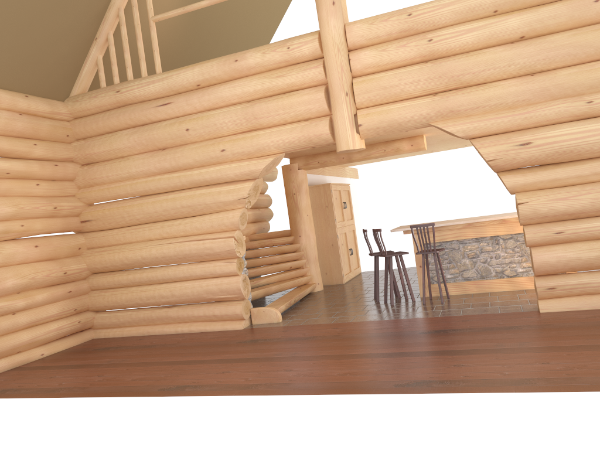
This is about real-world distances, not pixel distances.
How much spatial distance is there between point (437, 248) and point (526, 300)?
1.62 m

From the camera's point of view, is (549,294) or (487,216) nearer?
(549,294)

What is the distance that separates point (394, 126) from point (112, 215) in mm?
5247

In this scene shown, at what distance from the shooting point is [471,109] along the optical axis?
7.21m

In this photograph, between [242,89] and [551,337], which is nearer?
[551,337]

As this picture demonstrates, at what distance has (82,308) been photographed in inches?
372

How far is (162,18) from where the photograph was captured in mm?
8975

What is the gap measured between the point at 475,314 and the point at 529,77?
3.32 meters

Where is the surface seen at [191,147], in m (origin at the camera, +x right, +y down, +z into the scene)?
(-1.81, -1.29, 8.72)

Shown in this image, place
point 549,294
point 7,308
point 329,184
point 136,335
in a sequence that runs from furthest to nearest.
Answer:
point 329,184
point 136,335
point 7,308
point 549,294

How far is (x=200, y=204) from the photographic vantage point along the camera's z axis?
8.79 meters

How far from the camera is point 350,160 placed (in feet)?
37.0

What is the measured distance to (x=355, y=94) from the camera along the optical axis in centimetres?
772

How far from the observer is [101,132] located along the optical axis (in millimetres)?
9463

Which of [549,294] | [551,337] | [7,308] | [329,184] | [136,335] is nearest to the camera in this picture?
[551,337]

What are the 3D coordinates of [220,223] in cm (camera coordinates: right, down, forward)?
(-133, -2, 868)

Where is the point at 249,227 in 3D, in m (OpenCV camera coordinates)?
(-1.15, 0.05, 11.97)

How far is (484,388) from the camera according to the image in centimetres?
453

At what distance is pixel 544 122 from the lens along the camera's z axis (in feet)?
22.8

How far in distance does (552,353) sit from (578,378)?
0.77 metres

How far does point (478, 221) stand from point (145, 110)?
600cm

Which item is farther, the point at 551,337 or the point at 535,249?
the point at 535,249

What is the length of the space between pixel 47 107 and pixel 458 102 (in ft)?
22.6
